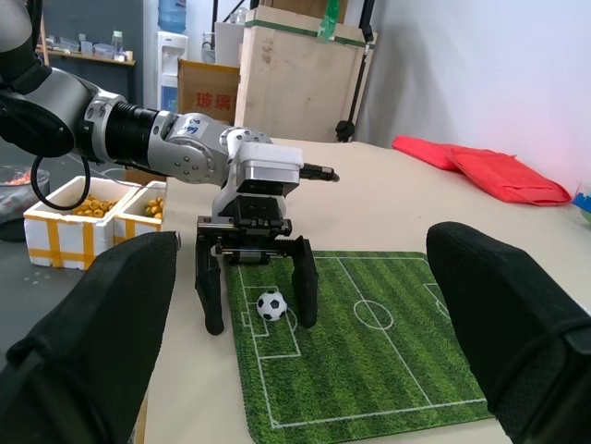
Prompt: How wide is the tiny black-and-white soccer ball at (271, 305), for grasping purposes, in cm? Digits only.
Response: 2.1

